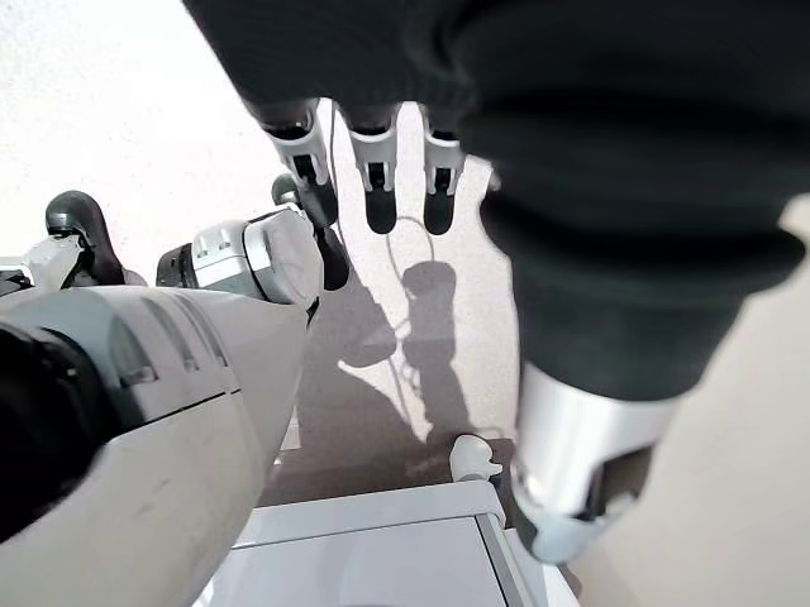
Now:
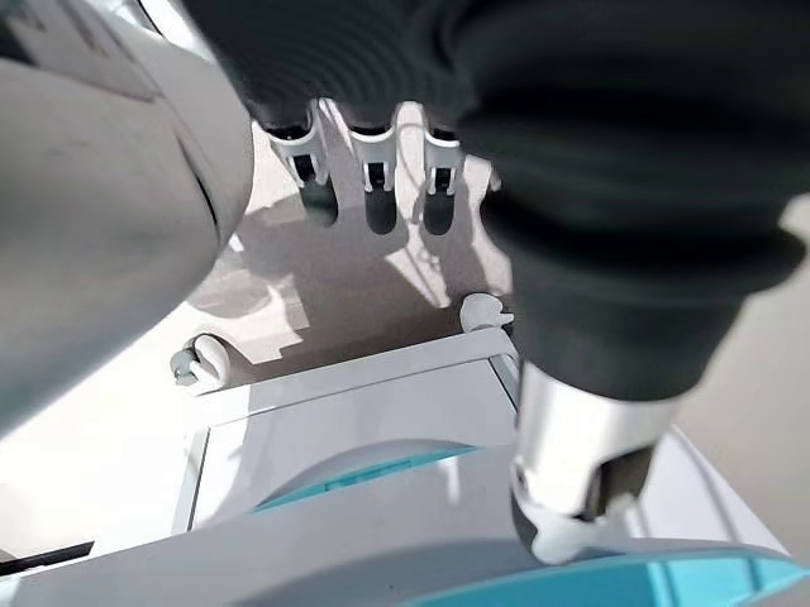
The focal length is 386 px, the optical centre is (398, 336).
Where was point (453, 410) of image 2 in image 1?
[436, 577]
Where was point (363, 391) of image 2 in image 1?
[347, 537]
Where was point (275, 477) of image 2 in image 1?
out of view
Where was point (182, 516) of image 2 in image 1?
out of view
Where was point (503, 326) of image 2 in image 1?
[490, 478]
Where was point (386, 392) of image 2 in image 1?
[370, 542]
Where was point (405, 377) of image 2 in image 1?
[391, 526]
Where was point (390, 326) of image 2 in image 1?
[381, 459]
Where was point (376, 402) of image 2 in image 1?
[358, 554]
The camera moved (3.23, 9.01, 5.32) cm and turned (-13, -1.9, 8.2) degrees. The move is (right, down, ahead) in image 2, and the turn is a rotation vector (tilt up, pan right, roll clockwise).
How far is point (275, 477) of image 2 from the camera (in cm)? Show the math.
In image 1: out of view, so can't triangulate
Depth ≈ 53.0 cm
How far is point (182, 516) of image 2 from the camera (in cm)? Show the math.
In image 1: out of view, so can't triangulate
Depth ≈ 51.2 cm
